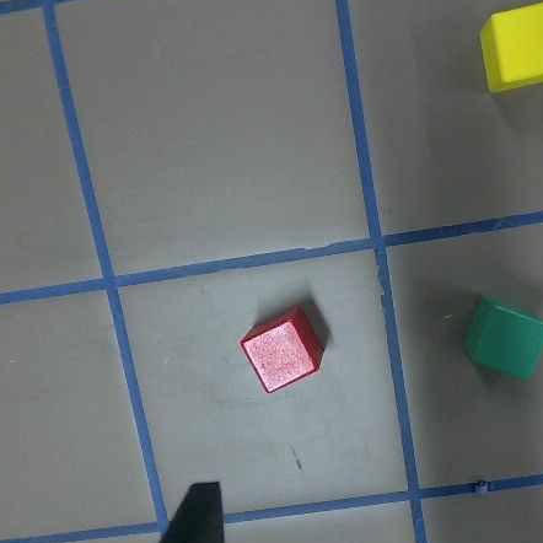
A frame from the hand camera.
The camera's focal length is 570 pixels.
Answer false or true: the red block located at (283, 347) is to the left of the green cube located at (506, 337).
True
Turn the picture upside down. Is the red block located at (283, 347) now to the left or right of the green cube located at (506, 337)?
Right
